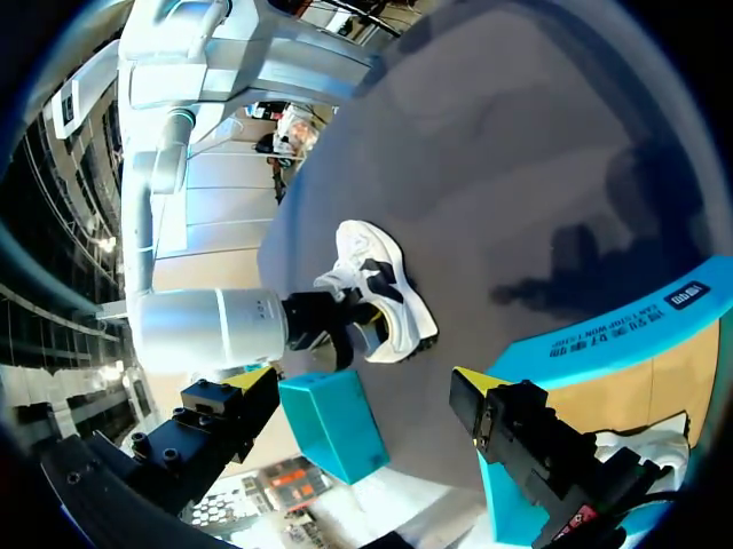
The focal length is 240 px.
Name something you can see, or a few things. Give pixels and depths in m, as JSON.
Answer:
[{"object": "white shoe", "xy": [378, 280], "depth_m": 0.397}]

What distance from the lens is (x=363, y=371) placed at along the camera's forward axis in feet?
1.89

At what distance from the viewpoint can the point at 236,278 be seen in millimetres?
2178

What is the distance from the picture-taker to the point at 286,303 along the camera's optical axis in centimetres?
30.2

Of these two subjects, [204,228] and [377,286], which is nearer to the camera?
[377,286]

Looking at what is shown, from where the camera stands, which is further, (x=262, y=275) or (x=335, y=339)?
(x=262, y=275)

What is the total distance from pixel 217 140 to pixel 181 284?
1.96 metres

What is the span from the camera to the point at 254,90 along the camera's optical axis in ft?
2.00

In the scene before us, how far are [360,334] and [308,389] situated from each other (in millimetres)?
242

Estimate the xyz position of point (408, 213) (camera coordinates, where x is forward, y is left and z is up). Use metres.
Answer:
(0.412, -0.077, 0.118)

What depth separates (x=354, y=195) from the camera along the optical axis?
1.710 ft

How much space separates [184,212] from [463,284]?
85.25 inches

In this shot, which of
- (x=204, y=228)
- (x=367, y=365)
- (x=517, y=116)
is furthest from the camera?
(x=204, y=228)

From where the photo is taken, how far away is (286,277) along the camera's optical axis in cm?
88.5

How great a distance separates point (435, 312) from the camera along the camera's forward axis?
1.295ft

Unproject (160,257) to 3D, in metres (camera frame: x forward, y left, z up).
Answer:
(1.669, 1.908, 0.210)

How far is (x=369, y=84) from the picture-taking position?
1.400 ft

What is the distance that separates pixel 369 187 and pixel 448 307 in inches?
11.42
